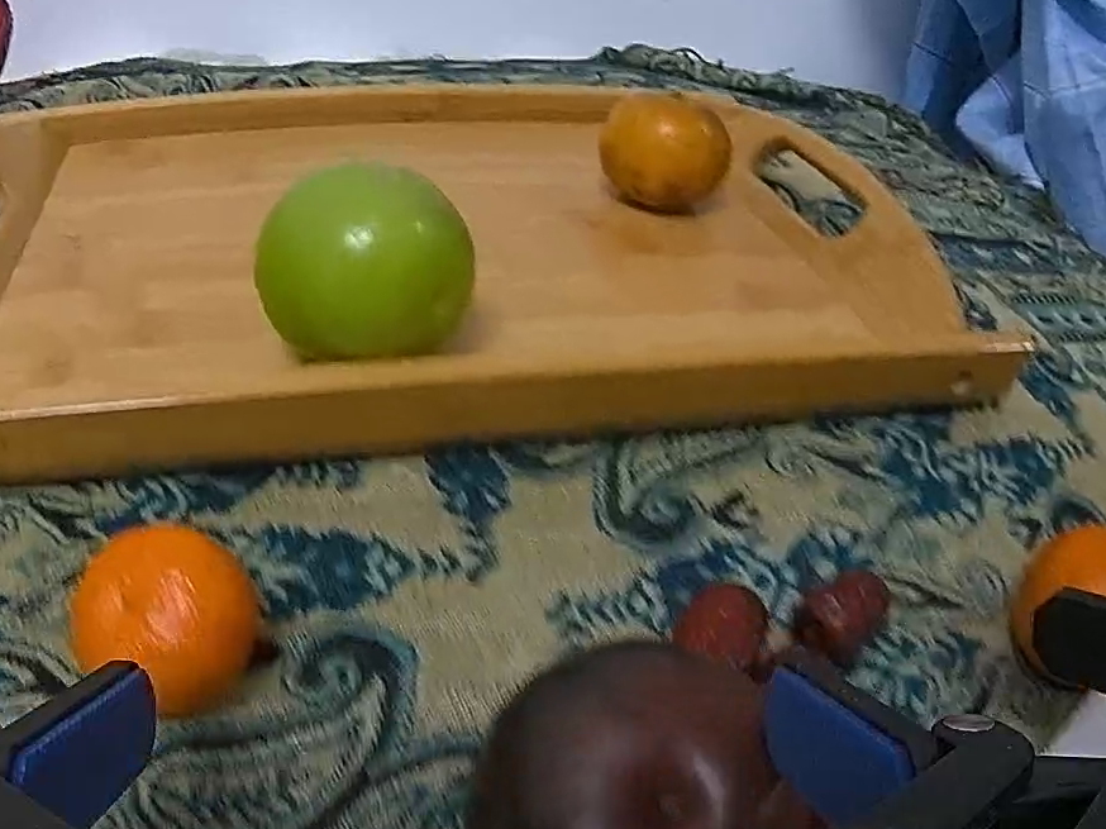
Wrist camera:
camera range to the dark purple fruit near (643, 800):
0.145 m
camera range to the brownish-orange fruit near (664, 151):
0.354 m
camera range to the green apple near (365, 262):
0.235 m
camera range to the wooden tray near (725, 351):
0.256 m
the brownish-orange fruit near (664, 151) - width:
0.054 m
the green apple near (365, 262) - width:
0.058 m
